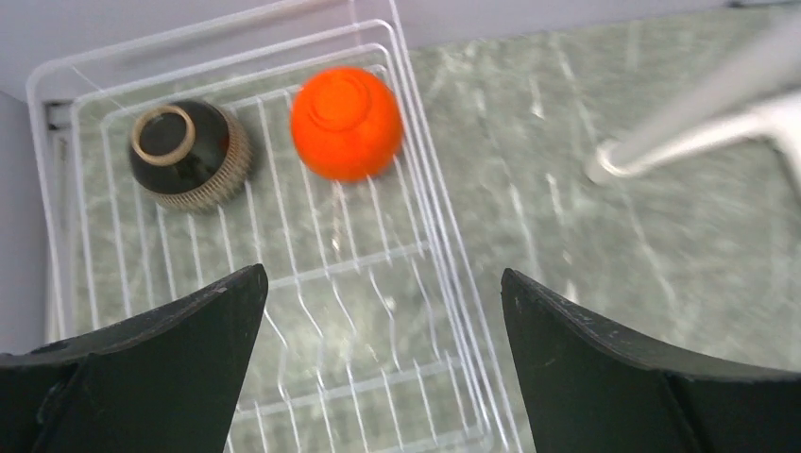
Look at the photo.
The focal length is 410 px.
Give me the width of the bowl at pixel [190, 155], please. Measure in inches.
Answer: Just about 4.0 in.
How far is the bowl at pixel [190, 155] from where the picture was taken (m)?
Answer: 0.355 m, roughly.
